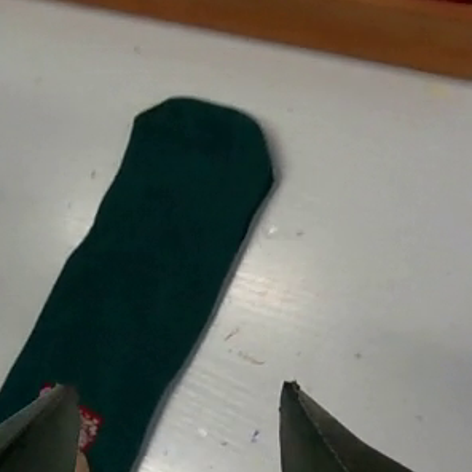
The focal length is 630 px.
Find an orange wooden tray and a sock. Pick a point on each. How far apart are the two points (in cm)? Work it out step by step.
Orange wooden tray: at (428, 34), depth ~ 27.6 cm
Sock: at (129, 305), depth ~ 32.2 cm
Offset across the image ~ 18.1 cm
Depth offset = 32.2 - 27.6 = 4.6 cm
Total distance = sqrt(offset across the image**2 + depth offset**2) = sqrt(18.1**2 + 4.6**2) = 18.7 cm
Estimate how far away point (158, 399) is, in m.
0.319
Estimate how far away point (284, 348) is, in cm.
30.8
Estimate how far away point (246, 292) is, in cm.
31.7
